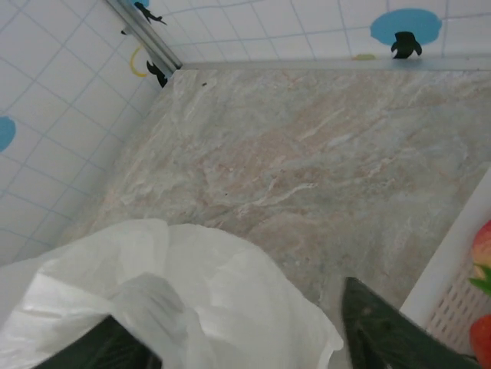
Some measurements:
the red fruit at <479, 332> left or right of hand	right
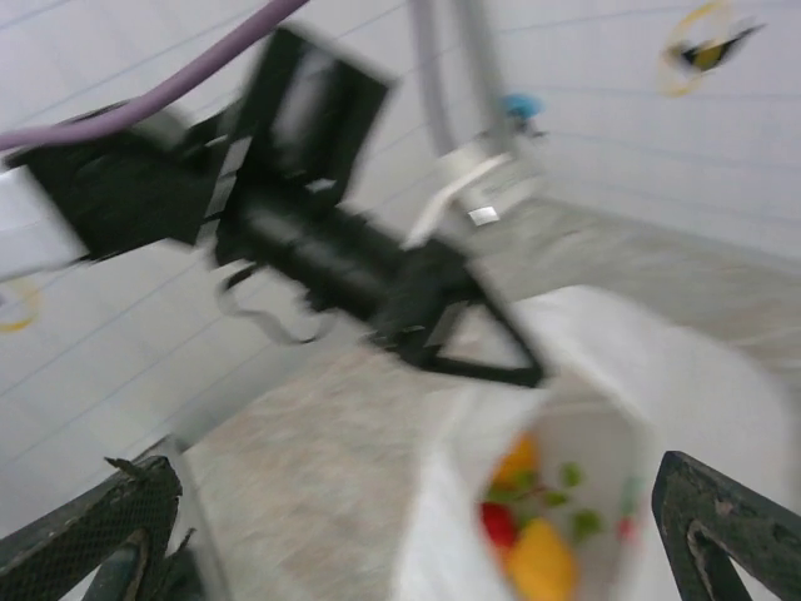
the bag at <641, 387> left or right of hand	right
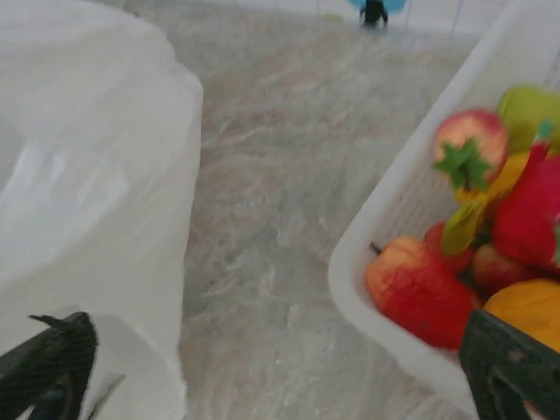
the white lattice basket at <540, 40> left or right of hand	right
